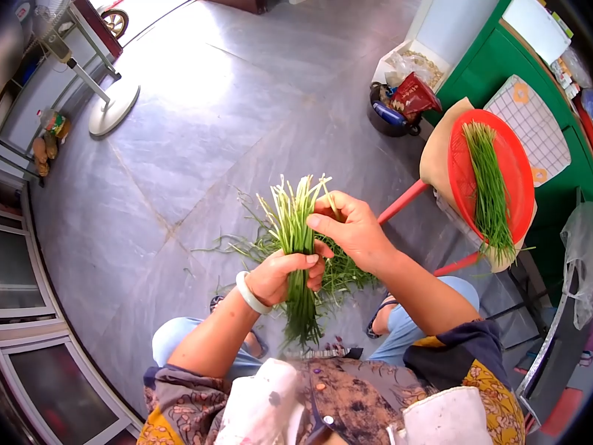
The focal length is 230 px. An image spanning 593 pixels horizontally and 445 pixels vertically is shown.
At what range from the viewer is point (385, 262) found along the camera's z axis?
0.270 m

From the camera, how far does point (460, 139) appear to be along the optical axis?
0.430m

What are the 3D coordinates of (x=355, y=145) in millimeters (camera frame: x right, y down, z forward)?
(233, -300, 836)

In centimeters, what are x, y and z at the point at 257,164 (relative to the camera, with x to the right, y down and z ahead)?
(-14.4, -21.0, 80.8)

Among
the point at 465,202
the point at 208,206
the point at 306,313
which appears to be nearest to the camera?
the point at 306,313

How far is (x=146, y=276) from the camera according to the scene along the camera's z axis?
728 millimetres

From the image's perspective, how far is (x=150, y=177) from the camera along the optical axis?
0.819 metres

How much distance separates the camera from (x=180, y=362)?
245 mm

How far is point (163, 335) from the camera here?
0.315 meters

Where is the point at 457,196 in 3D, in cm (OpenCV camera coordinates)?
(34.7, -5.2, 39.9)

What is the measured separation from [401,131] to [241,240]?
0.716m

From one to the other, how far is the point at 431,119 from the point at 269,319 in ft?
3.292

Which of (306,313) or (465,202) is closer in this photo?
(306,313)

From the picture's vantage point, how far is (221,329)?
282 mm

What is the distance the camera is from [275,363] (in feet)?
0.754

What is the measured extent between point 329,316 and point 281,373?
0.558 m

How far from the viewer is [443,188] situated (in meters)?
0.454

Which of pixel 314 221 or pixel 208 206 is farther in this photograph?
pixel 208 206

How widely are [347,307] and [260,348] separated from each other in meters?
0.323

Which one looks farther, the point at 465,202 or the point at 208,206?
the point at 208,206

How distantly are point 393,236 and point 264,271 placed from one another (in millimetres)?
660

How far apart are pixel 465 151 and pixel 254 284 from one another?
56.5 centimetres

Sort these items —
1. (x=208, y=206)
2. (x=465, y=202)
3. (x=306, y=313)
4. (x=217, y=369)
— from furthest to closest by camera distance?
(x=208, y=206), (x=465, y=202), (x=306, y=313), (x=217, y=369)
